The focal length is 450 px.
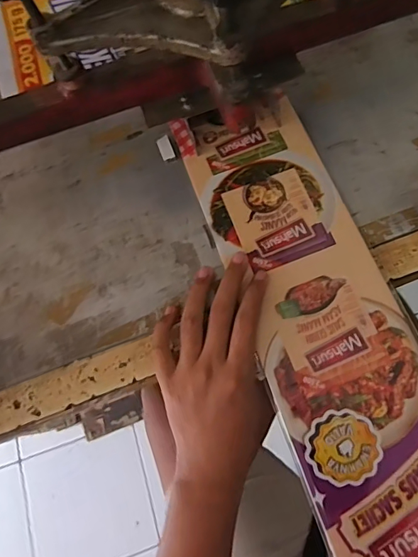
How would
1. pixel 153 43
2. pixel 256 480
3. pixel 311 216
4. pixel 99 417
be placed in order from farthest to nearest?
pixel 99 417 → pixel 256 480 → pixel 311 216 → pixel 153 43

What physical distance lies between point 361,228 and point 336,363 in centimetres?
12.3

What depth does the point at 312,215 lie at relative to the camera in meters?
0.404

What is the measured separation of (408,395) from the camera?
0.344 m

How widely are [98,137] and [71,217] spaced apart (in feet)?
0.304

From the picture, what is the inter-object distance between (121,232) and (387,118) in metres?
0.282

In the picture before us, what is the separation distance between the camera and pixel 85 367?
0.401 metres

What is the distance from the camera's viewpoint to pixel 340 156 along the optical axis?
0.424 metres

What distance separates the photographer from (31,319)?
1.366 ft

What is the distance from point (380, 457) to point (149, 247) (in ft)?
0.854

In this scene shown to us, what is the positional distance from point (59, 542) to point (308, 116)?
48.75 inches

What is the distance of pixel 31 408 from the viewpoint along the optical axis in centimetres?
39.6

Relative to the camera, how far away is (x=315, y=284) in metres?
0.384

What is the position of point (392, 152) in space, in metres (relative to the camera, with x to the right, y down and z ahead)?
(0.178, -0.123, 0.415)

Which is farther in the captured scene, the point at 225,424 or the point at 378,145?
the point at 378,145

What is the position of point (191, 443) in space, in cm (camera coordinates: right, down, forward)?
(-1.2, 13.1, 37.7)

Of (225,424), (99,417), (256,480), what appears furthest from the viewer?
(99,417)

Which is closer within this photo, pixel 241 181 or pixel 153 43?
pixel 153 43

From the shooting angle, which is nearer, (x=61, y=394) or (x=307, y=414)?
(x=307, y=414)

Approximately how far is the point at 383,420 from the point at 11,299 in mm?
332

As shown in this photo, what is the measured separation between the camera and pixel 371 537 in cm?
31.9

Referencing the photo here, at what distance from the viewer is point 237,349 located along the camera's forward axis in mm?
359

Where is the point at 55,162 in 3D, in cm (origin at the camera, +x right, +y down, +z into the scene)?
(-15.1, -11.7, 46.9)
